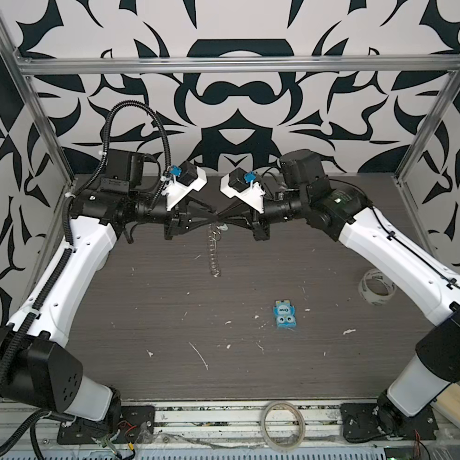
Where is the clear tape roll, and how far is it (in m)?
(301, 415), 0.762 m
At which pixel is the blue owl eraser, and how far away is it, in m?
(285, 314), 0.899 m
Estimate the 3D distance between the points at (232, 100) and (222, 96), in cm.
3.1
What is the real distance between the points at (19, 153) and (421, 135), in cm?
121.6
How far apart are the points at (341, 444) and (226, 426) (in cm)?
24.3
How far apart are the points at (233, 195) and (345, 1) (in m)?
0.59
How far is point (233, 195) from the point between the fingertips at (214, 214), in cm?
9.3
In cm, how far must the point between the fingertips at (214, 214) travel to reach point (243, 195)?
10.3
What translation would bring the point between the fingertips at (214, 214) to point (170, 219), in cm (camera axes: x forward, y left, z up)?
-8.6, 7.5, -0.7
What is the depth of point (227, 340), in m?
0.88
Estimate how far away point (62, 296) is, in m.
0.45
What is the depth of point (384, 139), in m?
1.17
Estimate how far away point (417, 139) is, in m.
1.14
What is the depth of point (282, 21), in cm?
87.4
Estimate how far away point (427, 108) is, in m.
1.06
